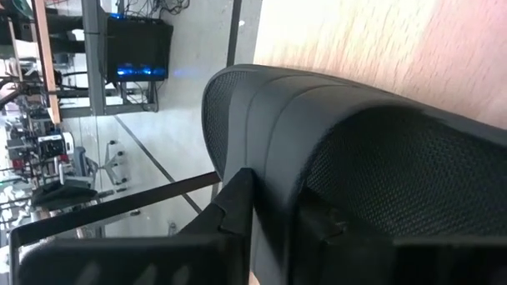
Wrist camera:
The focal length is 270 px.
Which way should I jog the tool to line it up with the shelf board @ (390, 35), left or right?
Right, that's it.
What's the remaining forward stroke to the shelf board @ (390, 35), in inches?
Close to 0.5 inches.
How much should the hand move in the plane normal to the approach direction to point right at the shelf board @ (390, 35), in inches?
Go 1.9 inches to the right and 2.2 inches up.
